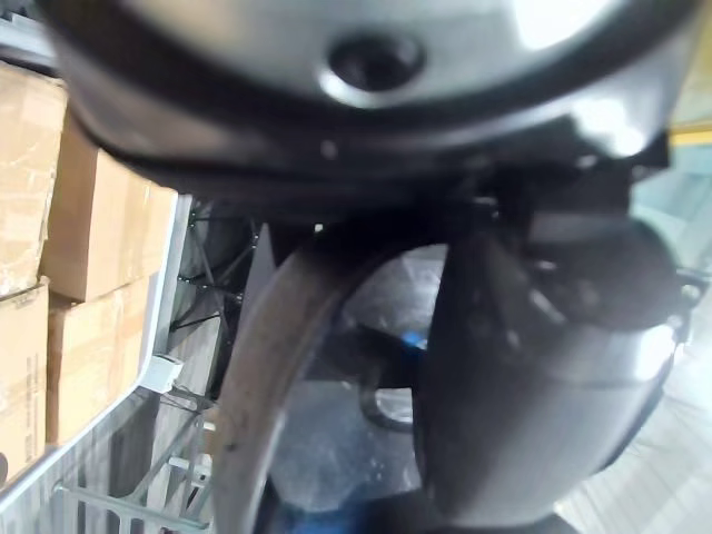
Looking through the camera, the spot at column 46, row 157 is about 31.6 cm away.
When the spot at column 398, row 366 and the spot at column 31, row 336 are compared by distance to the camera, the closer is the spot at column 398, row 366.
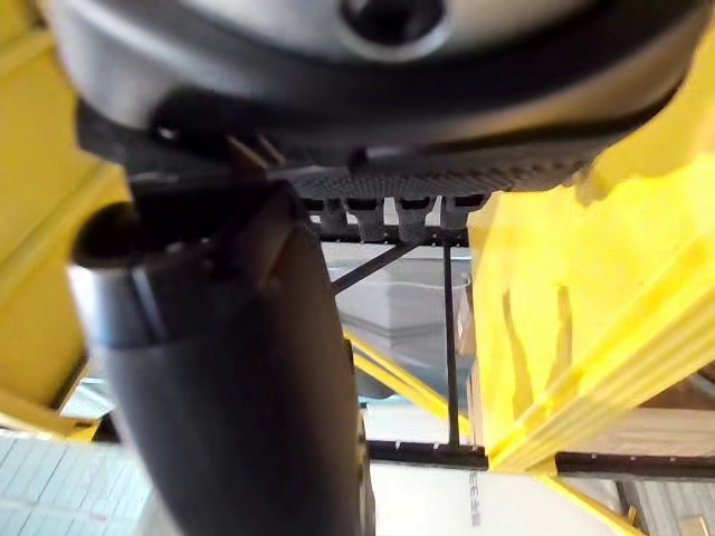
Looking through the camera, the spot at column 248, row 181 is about 6.0 cm away.
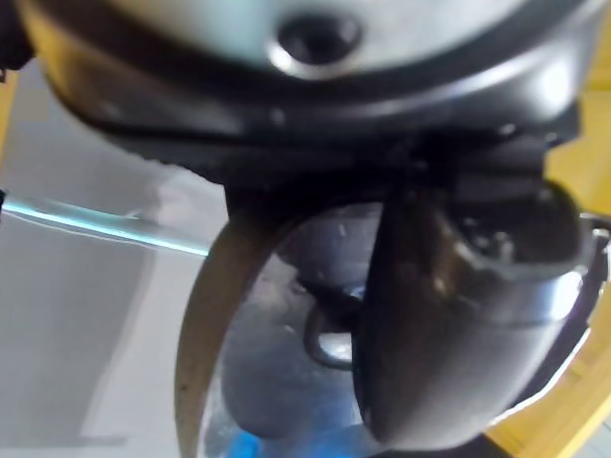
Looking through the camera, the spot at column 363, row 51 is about 4.5 cm away.
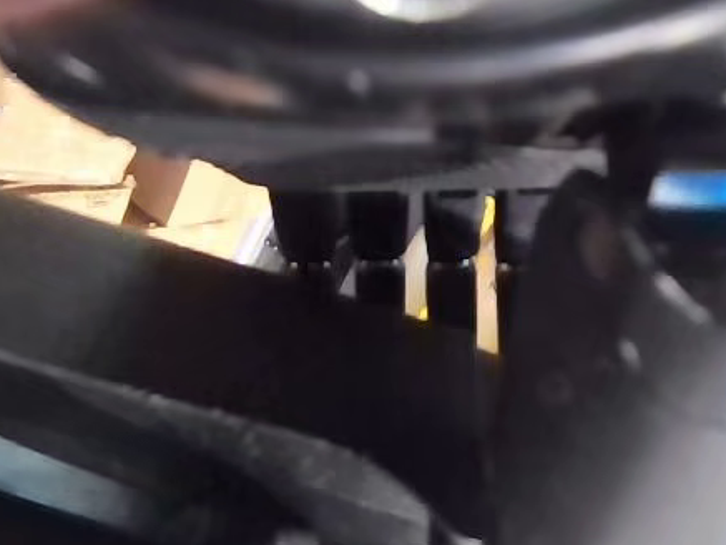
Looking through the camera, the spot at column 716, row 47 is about 4.1 cm away.
